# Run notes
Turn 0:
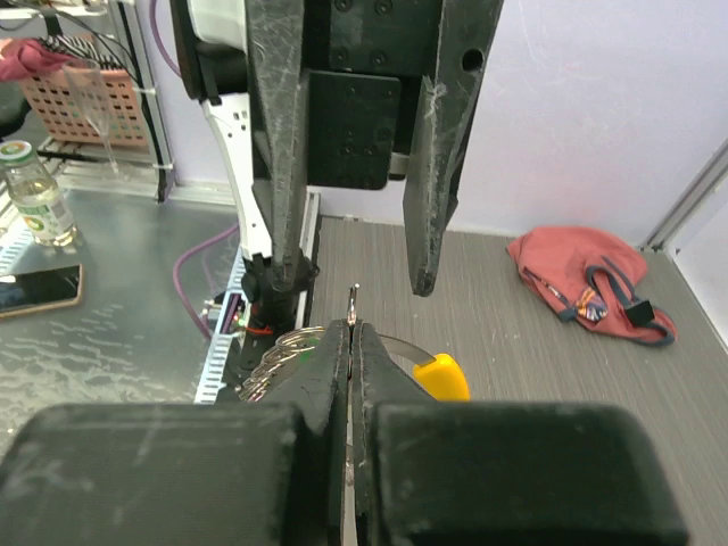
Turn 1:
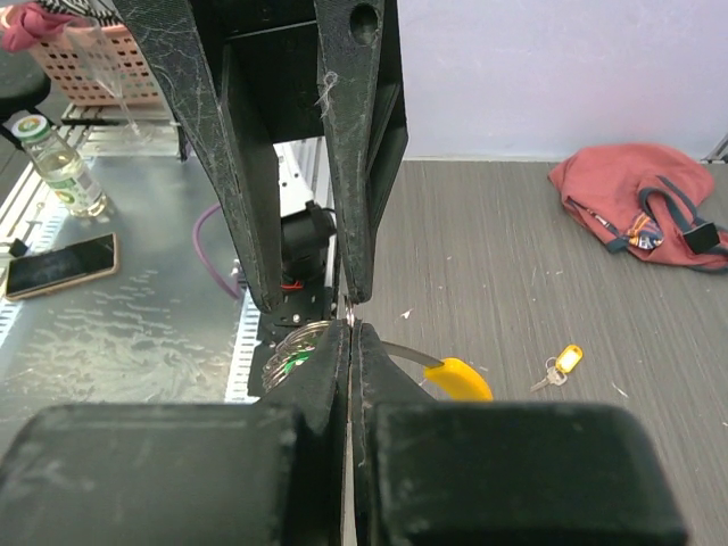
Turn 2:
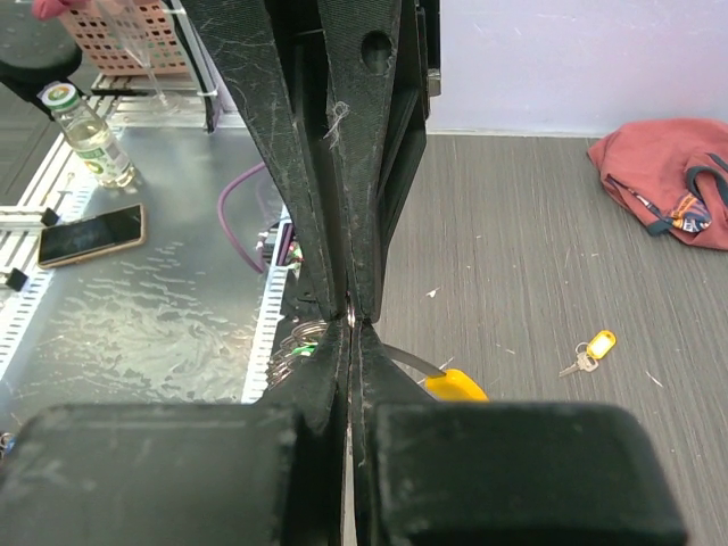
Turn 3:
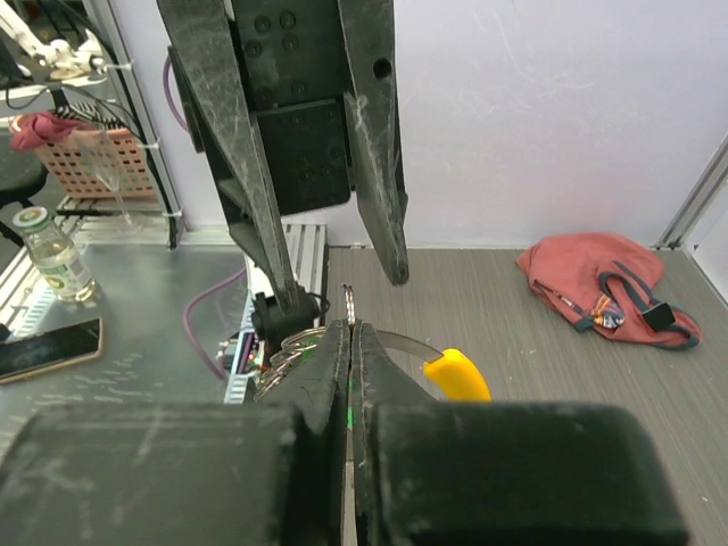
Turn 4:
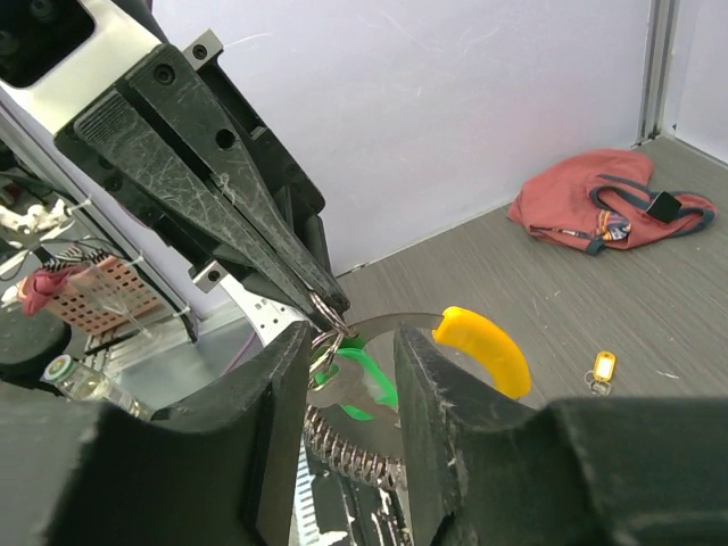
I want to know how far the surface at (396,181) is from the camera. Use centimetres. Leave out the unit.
84.6
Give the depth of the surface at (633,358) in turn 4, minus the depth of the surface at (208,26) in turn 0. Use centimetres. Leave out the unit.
14.9
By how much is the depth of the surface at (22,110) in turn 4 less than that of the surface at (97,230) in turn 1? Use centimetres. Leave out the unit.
11.1
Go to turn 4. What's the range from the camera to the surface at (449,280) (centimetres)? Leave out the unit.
78.0
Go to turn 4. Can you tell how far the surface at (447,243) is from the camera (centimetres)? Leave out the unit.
84.3
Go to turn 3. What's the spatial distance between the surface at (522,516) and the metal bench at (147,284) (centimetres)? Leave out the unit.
85.9
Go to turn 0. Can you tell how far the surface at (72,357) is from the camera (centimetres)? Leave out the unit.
60.2
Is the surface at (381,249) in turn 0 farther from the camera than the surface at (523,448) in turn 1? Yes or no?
Yes
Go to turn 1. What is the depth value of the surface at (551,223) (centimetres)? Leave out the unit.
72.2
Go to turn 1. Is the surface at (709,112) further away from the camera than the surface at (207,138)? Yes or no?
Yes
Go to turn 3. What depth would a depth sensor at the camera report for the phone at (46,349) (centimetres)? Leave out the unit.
68.5
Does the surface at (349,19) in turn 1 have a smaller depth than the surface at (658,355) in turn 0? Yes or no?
Yes
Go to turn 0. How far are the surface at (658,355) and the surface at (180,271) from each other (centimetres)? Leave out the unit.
79.1
